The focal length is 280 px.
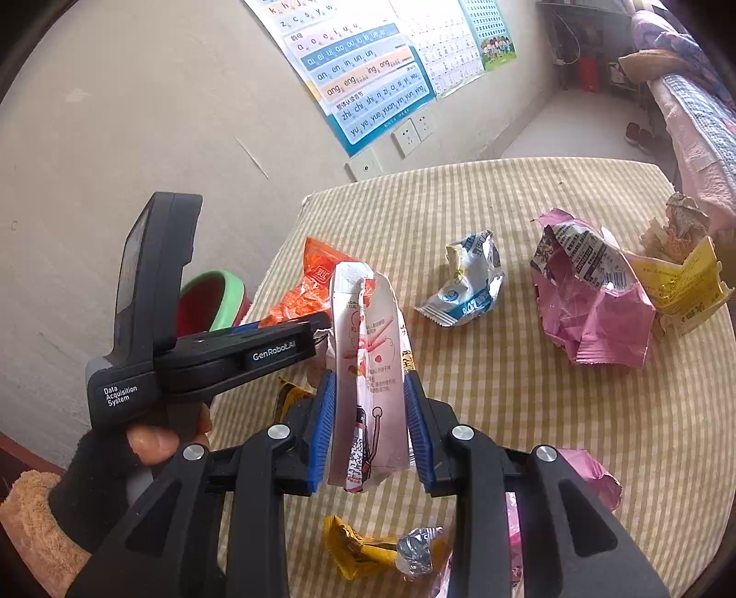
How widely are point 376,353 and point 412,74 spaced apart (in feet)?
2.794

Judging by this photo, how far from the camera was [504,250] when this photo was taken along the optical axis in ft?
0.756

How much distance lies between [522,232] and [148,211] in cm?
28.2

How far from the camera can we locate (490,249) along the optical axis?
201 millimetres

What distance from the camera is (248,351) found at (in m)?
0.121

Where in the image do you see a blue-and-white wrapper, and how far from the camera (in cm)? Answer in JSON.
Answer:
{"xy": [465, 285], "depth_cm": 19.0}

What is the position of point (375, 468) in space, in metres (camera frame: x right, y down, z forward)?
(0.003, 0.060, 0.096)

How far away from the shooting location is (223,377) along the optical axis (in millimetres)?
109

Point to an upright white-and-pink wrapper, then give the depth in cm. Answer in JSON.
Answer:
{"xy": [368, 368], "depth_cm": 11.7}

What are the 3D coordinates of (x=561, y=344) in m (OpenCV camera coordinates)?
(0.118, 0.021, 0.143)

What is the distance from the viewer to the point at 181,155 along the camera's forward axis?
0.385 metres

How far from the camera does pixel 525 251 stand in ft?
0.719

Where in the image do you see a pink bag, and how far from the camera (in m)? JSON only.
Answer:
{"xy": [598, 313], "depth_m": 0.119}

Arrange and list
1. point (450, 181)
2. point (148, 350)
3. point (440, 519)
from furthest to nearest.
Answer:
point (450, 181) > point (440, 519) > point (148, 350)

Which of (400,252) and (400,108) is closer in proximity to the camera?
(400,252)

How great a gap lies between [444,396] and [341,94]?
2.196 feet

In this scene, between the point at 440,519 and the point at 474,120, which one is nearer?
the point at 440,519

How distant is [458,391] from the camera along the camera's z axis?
0.609 feet

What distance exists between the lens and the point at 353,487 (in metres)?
0.091

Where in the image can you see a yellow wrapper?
(686, 281)

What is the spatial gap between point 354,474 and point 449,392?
4.51 inches
